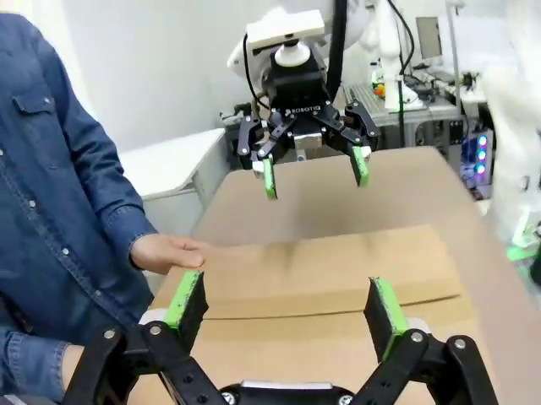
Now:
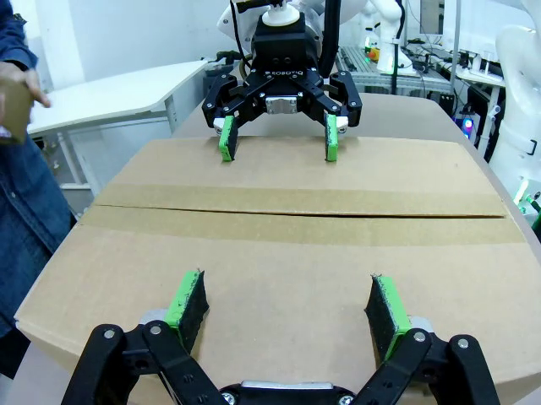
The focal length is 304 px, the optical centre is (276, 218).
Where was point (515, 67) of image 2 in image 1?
[500, 109]
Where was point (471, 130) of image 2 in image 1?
[486, 147]
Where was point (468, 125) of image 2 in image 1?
[483, 142]
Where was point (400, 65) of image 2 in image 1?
[406, 100]
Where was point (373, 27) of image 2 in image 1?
[377, 61]
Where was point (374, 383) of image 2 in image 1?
on the gripper
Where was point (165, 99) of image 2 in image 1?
[192, 176]
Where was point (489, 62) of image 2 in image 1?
hidden
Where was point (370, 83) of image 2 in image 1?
[381, 123]
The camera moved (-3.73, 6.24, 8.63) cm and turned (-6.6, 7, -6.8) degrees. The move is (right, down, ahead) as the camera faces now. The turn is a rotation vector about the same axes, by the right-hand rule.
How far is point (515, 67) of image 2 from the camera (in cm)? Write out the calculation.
Same point in image 1: (500, 109)
Lens distortion: too large to triangulate
Depth ≈ 37.8 cm
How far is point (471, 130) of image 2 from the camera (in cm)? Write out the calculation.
Same point in image 1: (486, 147)
Lens distortion: too large to triangulate
Depth ≈ 156.1 cm
